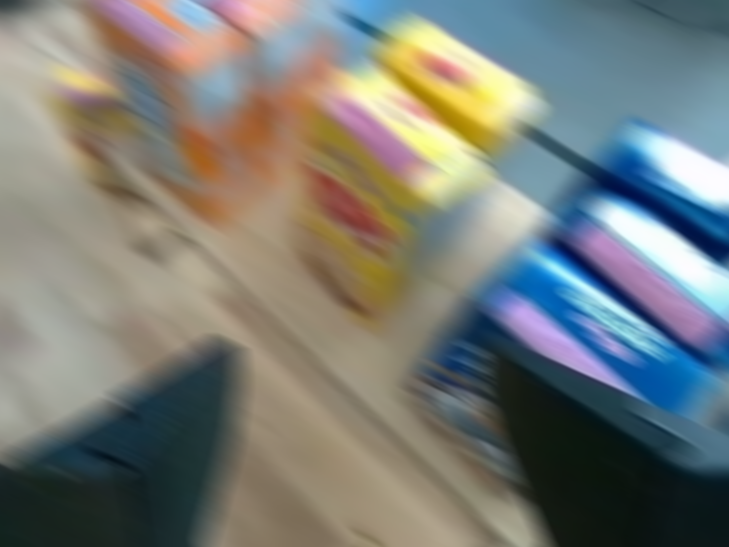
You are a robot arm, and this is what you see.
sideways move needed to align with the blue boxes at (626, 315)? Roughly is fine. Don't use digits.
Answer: four inches to the right
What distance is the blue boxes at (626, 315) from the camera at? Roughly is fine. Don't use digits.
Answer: seven inches
